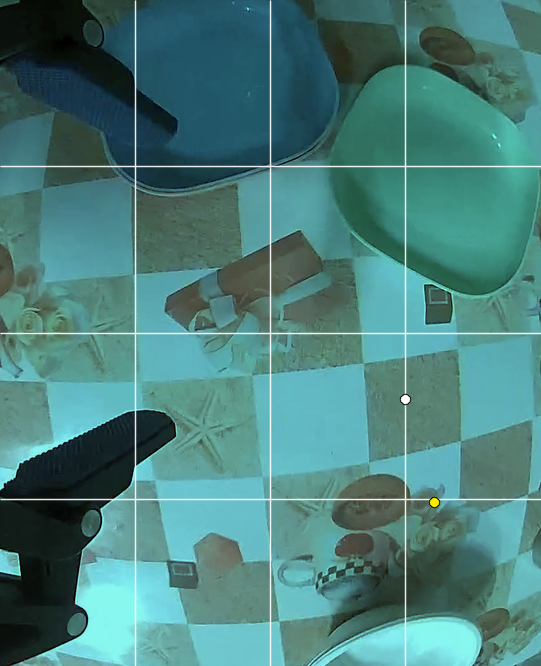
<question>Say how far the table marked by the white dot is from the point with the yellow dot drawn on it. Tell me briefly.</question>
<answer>Roughly 0.079 m in a straight line.</answer>
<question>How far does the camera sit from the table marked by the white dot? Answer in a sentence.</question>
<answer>It's 0.225 m away.</answer>
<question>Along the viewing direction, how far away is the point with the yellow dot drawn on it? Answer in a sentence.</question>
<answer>The depth is 0.227 m.</answer>
